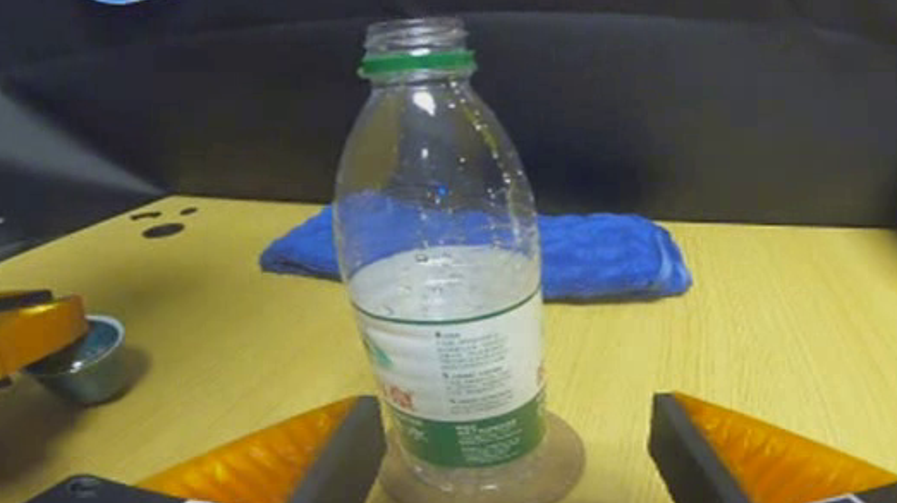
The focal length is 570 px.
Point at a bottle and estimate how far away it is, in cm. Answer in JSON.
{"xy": [437, 227], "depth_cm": 15.9}
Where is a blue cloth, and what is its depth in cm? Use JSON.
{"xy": [614, 258], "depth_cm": 43.0}
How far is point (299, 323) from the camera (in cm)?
39.4
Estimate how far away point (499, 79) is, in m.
0.518
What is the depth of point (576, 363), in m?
0.338
